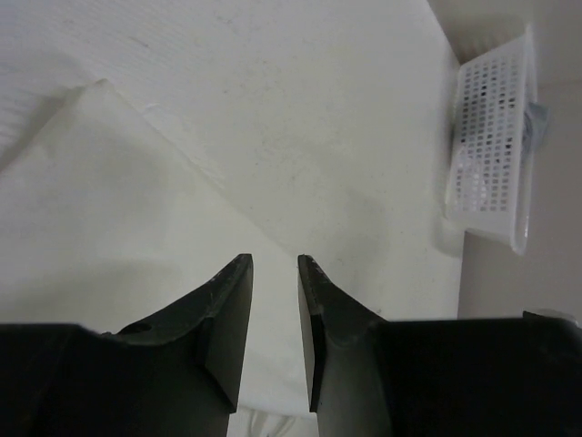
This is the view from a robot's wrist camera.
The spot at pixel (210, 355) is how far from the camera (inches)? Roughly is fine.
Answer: Maybe 3 inches.
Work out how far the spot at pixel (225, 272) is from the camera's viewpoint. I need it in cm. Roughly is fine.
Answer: 12 centimetres or so.
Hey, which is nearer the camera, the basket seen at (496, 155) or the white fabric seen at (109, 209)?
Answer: The white fabric sits closer.
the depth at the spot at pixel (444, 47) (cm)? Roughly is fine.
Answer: Roughly 55 centimetres from the viewpoint.
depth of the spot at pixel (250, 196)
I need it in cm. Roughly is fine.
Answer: 24 centimetres.
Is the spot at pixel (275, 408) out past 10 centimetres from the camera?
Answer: Yes.
